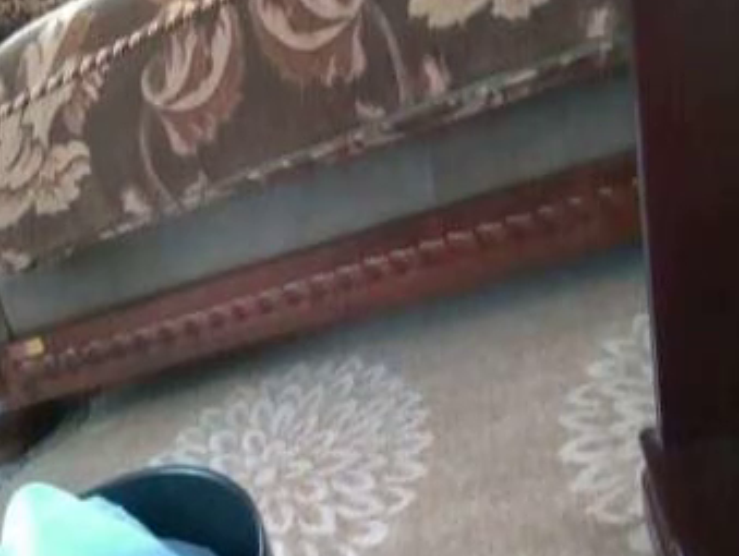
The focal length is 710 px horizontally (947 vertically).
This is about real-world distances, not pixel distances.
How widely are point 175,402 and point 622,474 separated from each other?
714 millimetres

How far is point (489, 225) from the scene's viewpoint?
3.123ft

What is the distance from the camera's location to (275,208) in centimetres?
97.4

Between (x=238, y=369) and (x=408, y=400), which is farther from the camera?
(x=238, y=369)

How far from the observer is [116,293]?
103.8 centimetres

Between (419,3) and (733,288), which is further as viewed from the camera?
(419,3)

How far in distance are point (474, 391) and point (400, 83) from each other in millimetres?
312

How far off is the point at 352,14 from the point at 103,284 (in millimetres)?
480

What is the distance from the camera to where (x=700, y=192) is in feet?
1.815

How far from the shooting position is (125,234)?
3.262ft

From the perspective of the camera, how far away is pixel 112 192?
90.2cm

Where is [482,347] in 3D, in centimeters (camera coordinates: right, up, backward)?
(16.1, -7.5, -100.0)

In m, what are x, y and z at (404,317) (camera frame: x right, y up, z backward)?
(0.056, -0.049, -1.132)

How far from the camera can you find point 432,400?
940 millimetres

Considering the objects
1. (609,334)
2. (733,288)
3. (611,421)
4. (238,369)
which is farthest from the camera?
(238,369)

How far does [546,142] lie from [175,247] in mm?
515

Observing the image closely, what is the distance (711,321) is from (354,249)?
0.505 metres

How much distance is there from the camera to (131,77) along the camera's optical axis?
875 mm

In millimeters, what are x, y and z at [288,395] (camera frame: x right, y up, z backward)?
(-121, -134, -1059)

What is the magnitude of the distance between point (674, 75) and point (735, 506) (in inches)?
10.33

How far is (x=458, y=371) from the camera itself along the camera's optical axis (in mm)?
970

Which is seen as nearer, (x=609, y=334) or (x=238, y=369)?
(x=609, y=334)

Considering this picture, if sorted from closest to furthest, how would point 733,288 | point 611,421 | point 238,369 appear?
point 733,288 → point 611,421 → point 238,369
